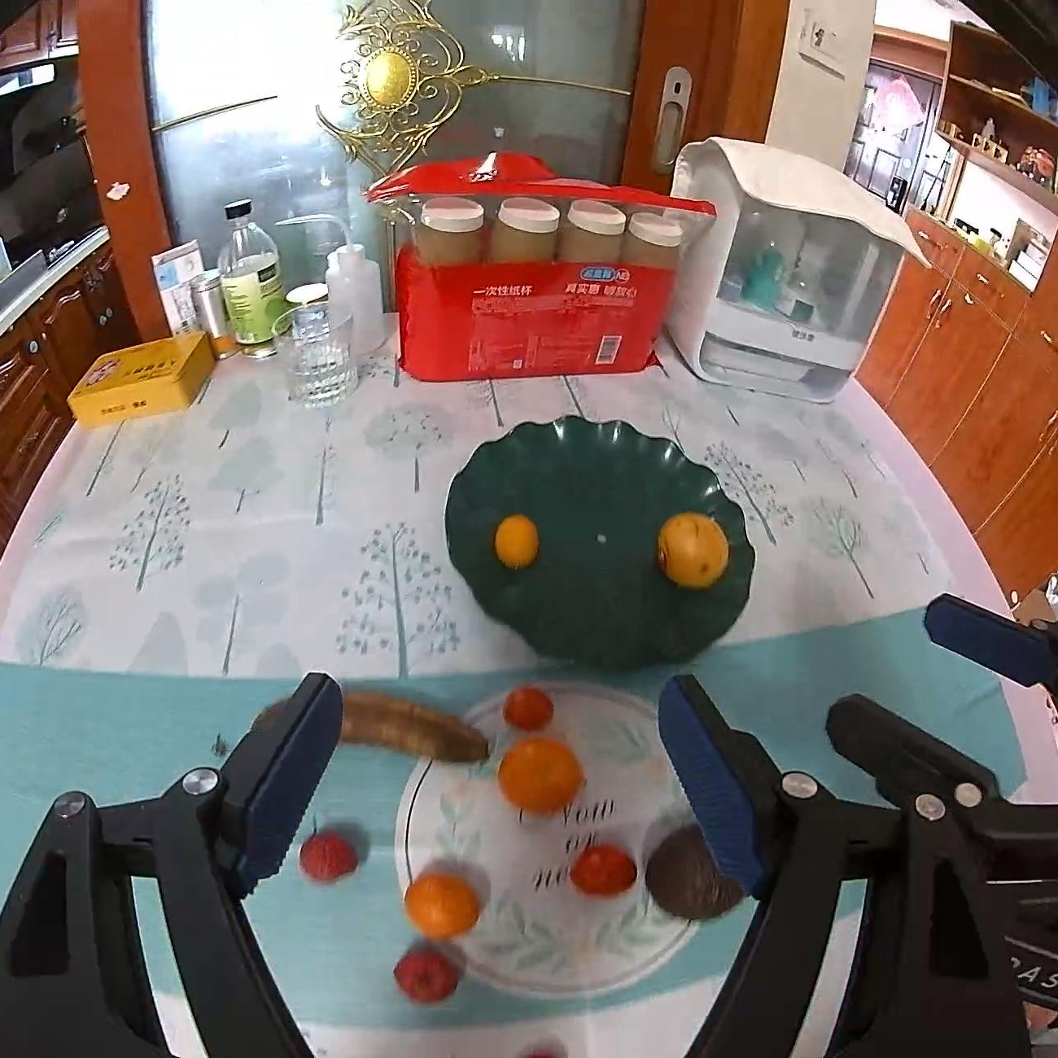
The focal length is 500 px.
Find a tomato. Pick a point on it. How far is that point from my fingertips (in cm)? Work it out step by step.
Where the fingertips would meet: at (493, 682), depth ≈ 13.1 cm
Tomato: at (526, 710), depth ≈ 28.5 cm
Ahead = object depth - fingertip depth = 28.5 - 13.1 = 15.4 cm
Right of the fingertips ≈ 2.0 cm
Down from the fingertips ≈ 5.9 cm
Distance = √(ahead² + right² + down²) = √(15.4² + 2.0² + 5.9²) = 16.6 cm
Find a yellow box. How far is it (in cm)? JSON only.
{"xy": [160, 376], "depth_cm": 44.0}
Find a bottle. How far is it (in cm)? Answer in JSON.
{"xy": [251, 259], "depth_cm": 45.2}
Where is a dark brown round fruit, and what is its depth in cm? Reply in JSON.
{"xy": [684, 883], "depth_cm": 20.1}
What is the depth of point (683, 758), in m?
0.10
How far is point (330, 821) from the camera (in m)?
0.26
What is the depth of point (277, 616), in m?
0.34
